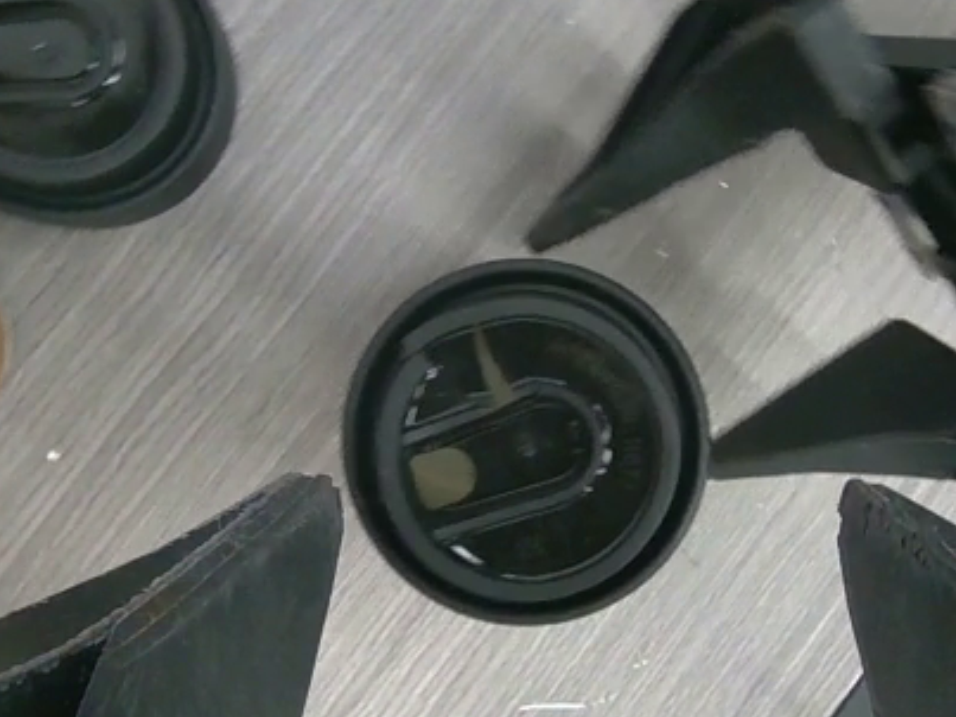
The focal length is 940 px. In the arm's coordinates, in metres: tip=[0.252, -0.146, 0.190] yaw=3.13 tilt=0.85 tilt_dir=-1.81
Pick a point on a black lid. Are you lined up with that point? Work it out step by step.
Black lid: pixel (48, 55)
Spot straight below the gripper: (512, 443)
Error right in the image ≈ -0.113 m
Error up in the image ≈ 0.098 m
Image right, in the arm's axes = (cos(yaw), sin(yaw)) = (cos(3.13), sin(3.13)) = (-1.000, 0.012)
Image up, in the arm's axes = (-sin(yaw), cos(yaw)) = (-0.012, -1.000)
Move = error right × image right + error up × image up = -0.113 × (-1.000, 0.012) + 0.098 × (-0.012, -1.000) = (0.112, -0.099) m
Target = tip + move = (0.252, -0.146) + (0.112, -0.099) = (0.364, -0.245) m
Distance to move = √(0.112² + (-0.099)²) = 0.149 m
Lined up (within 0.02 m)? 0.149 ≥ 0.02, so no
